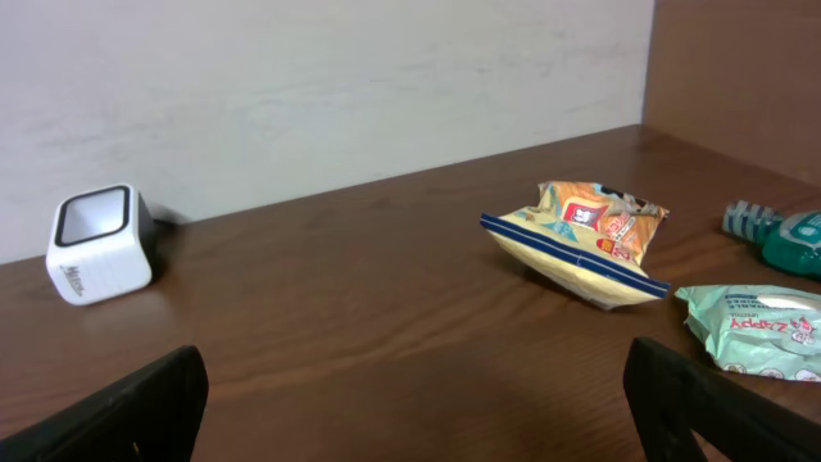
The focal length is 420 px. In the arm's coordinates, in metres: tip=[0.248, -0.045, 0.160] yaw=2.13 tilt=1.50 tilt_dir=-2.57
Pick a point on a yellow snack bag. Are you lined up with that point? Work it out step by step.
Yellow snack bag: pixel (580, 236)
Spot straight below the gripper: below the picture
Offset right in the picture ≈ 0.123 m
Offset up in the picture ≈ 0.227 m
Picture right, in the arm's axes = (cos(yaw), sin(yaw)) = (cos(2.13), sin(2.13)) = (-0.531, 0.848)
Picture up, in the arm's axes = (-sin(yaw), cos(yaw)) = (-0.848, -0.531)
Move = offset right · picture right + offset up · picture up = 0.123 · (-0.531, 0.848) + 0.227 · (-0.848, -0.531) = (-0.258, -0.016) m
Target = tip + move = (0.248, -0.045) + (-0.258, -0.016) = (-0.010, -0.061) m
Distance to move = √((-0.258)² + (-0.016)²) = 0.258 m
Lined up (within 0.02 m)? 0.258 ≥ 0.02, so no
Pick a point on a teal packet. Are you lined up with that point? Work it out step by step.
Teal packet: pixel (753, 322)
Spot straight below the gripper: below the picture
Offset right in the picture ≈ 0.203 m
Offset up in the picture ≈ 0.140 m
Picture right, in the arm's axes = (cos(yaw), sin(yaw)) = (cos(2.13), sin(2.13)) = (-0.531, 0.848)
Picture up, in the arm's axes = (-sin(yaw), cos(yaw)) = (-0.848, -0.531)
Move = offset right · picture right + offset up · picture up = 0.203 · (-0.531, 0.848) + 0.140 · (-0.848, -0.531) = (-0.227, 0.098) m
Target = tip + move = (0.248, -0.045) + (-0.227, 0.098) = (0.021, 0.053) m
Distance to move = √((-0.227)² + 0.098²) = 0.247 m
Lined up (within 0.02 m)? 0.247 ≥ 0.02, so no
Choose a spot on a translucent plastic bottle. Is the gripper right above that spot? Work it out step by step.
Translucent plastic bottle: pixel (785, 236)
Spot straight below the gripper: below the picture
Offset right in the picture ≈ 0.294 m
Offset up in the picture ≈ 0.234 m
Picture right, in the arm's axes = (cos(yaw), sin(yaw)) = (cos(2.13), sin(2.13)) = (-0.531, 0.848)
Picture up, in the arm's axes = (-sin(yaw), cos(yaw)) = (-0.848, -0.531)
Move = offset right · picture right + offset up · picture up = 0.294 · (-0.531, 0.848) + 0.234 · (-0.848, -0.531) = (-0.355, 0.125) m
Target = tip + move = (0.248, -0.045) + (-0.355, 0.125) = (-0.107, 0.080) m
Distance to move = √((-0.355)² + 0.125²) = 0.376 m
Lined up (within 0.02 m)? 0.376 ≥ 0.02, so no
